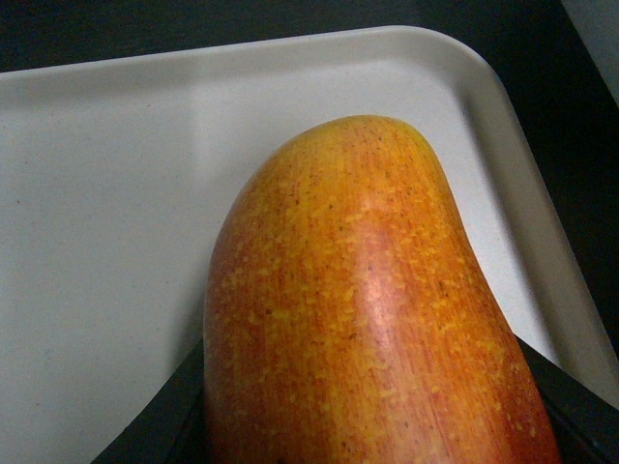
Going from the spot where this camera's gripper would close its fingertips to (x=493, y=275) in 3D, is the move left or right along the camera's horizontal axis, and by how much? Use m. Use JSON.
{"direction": "right", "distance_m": 0.041}

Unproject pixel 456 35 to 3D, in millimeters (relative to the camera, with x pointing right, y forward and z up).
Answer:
(49, 139, 74)

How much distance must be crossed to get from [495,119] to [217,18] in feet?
0.34

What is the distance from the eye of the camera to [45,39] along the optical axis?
0.14 m

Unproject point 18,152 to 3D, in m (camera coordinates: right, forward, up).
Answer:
(-0.097, 0.124, 0.028)

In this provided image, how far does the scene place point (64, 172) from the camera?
123 millimetres

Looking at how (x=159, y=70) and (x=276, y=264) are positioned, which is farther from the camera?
(x=159, y=70)

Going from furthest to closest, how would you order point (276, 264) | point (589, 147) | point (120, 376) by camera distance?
point (589, 147) → point (120, 376) → point (276, 264)

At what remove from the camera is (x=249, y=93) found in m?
0.13

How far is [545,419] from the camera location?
0.07m

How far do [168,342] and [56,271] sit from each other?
4.1cm

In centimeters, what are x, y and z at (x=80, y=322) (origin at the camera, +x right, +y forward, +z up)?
(-6.7, 10.7, -2.3)

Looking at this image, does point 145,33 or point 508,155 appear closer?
point 508,155

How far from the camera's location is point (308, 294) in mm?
57

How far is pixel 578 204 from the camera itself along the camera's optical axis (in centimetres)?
11.7

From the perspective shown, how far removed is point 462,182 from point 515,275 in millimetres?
31

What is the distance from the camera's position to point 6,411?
0.10 metres

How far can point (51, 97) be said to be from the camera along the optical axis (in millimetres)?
128

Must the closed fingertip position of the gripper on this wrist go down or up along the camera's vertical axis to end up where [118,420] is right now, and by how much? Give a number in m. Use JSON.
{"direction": "down", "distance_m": 0.023}

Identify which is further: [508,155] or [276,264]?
[508,155]

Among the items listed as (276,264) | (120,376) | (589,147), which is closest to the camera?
(276,264)

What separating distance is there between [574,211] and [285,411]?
108 mm

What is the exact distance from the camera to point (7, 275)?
0.11m

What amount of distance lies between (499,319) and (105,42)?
154mm

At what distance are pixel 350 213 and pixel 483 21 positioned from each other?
0.12 meters

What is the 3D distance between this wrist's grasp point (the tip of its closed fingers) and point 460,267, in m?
0.04

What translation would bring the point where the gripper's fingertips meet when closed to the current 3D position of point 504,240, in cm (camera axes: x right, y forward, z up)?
(4.5, 1.3, 2.3)
